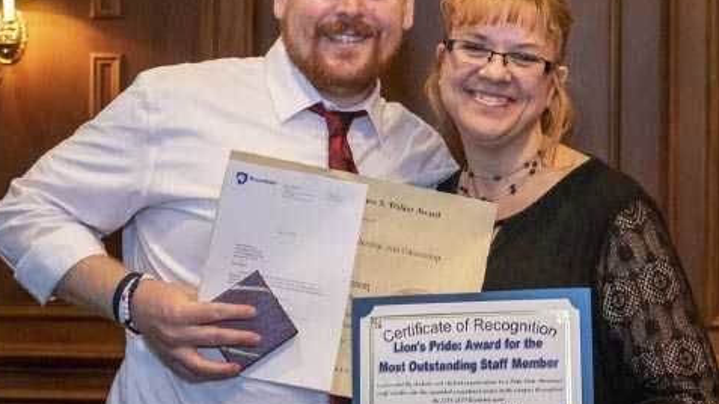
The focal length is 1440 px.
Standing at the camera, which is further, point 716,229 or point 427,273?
point 716,229

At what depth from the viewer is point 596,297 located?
2.00 m

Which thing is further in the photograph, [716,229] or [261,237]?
[716,229]

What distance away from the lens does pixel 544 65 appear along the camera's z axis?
2076 millimetres

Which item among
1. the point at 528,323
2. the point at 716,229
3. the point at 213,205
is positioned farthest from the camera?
the point at 716,229

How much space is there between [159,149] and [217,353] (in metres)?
0.38

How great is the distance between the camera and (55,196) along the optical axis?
235 cm

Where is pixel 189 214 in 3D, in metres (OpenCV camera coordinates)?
(-0.28, 0.02, 2.33)

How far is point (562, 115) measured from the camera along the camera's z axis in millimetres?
2169

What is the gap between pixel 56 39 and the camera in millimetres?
4073

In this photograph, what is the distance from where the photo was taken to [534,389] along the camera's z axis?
1949mm

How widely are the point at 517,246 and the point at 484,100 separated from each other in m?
0.22

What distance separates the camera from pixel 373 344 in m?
2.02

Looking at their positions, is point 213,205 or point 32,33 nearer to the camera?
point 213,205

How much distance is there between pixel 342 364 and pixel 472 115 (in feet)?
1.36

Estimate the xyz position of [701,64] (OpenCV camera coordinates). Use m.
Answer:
(0.93, -0.38, 3.93)

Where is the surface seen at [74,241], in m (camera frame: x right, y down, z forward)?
(-0.45, 0.06, 2.29)

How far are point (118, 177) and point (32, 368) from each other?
1885 mm

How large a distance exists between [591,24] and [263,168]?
207 centimetres

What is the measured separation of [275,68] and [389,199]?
39 centimetres

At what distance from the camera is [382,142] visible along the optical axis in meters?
2.41

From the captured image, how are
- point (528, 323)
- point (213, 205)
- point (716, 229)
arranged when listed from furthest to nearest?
point (716, 229) > point (213, 205) > point (528, 323)

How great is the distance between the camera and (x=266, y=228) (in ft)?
6.93
